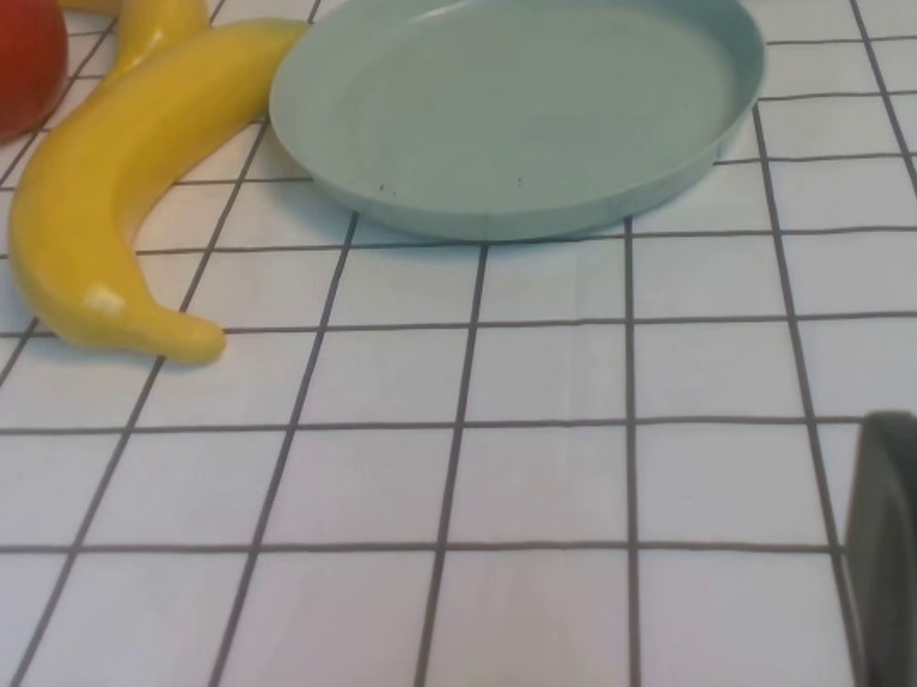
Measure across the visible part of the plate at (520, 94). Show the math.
True span ≈ 18.1 cm
Opposite edges: (271, 118), (762, 73)
Span in pixels = sqrt((762 - 271)^2 + (118 - 73)^2) = 493 px
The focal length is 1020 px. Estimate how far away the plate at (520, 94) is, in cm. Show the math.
Depth = focal length * true span / span in pixels = 1020 * 18.1 / 493 = 37.4 cm
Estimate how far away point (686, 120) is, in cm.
38.2
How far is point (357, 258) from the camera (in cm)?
34.5
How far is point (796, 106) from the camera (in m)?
0.39
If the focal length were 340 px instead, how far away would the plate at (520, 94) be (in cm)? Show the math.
Depth = focal length * true span / span in pixels = 340 * 18.1 / 493 = 12.5 cm
